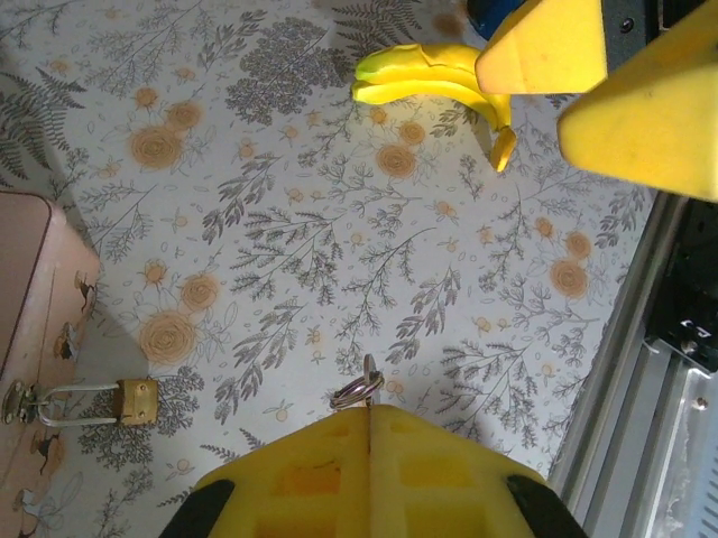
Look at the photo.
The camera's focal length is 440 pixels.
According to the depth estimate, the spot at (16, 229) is 252 mm from the camera.
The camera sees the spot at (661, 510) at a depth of 353 mm.
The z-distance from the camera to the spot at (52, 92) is 384 mm.
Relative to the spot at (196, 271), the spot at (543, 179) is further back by 108 mm.
